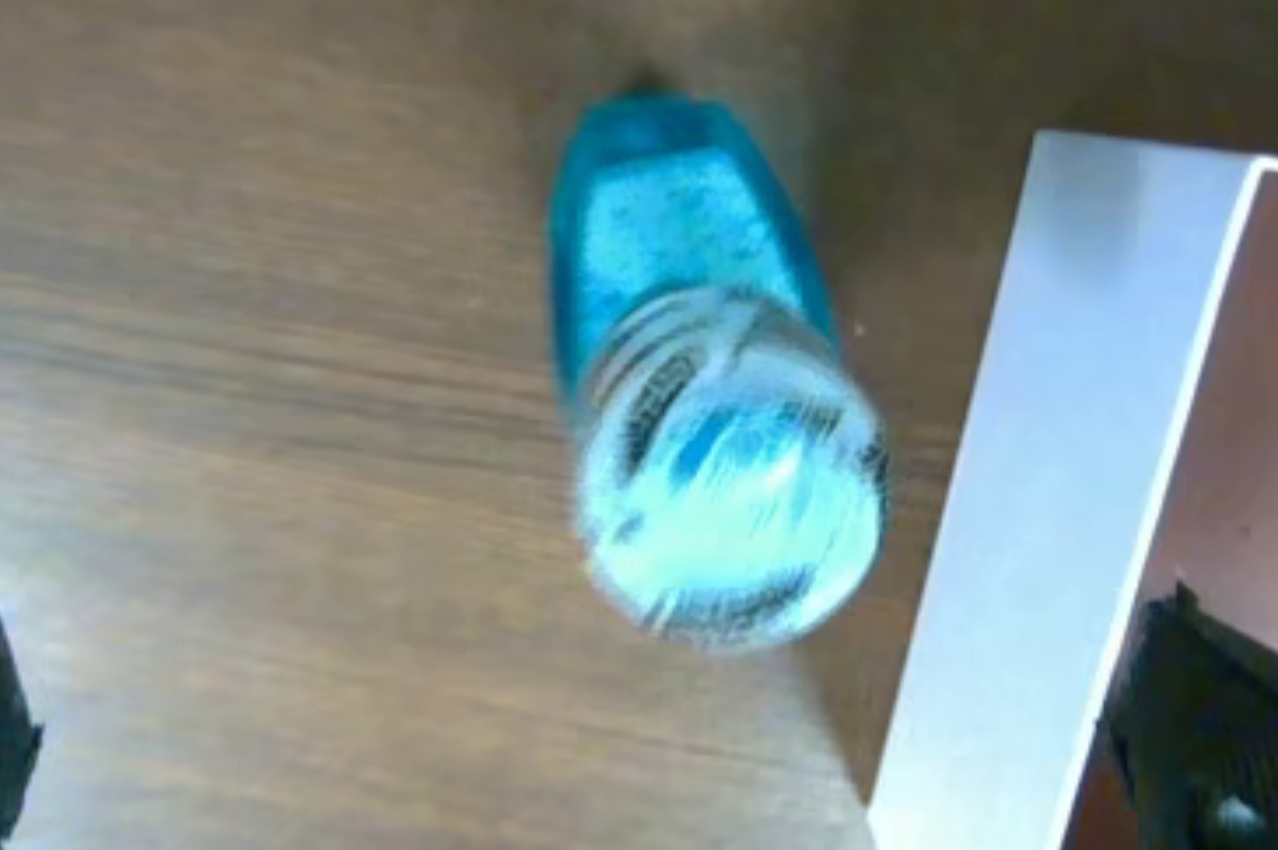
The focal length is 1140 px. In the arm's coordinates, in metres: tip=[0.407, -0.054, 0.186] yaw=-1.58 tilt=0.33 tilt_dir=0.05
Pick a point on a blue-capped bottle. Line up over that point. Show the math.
Blue-capped bottle: at (730, 445)
Going straight down, the gripper lands at: (591, 304)
Gap right in the picture: about 0.021 m
Gap up in the picture: about 0.002 m
Picture right, in the arm's axes = (cos(yaw), sin(yaw)) = (cos(-1.58), sin(-1.58)) = (-0.009, -1.000)
Picture up, in the arm's axes = (-sin(yaw), cos(yaw)) = (1.000, -0.009)
Move = gap right * picture right + gap up * picture up = 0.021 * (-0.009, -1.000) + 0.002 * (1.000, -0.009) = (0.002, -0.021) m
Target = tip + move = (0.407, -0.054) + (0.002, -0.021) = (0.409, -0.075) m
Length of the move = sqrt(0.002^2 + (-0.021)^2) = 0.021 m
Lined up before moving (within 0.02 m)? 0.021 >= 0.02, so no
